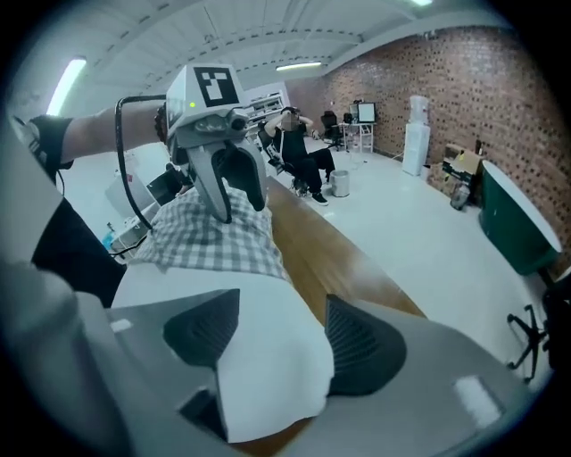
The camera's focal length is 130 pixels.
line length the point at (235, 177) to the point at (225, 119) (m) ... 0.1
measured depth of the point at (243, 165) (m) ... 0.2
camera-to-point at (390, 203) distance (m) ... 1.4
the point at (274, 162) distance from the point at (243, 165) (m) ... 1.7
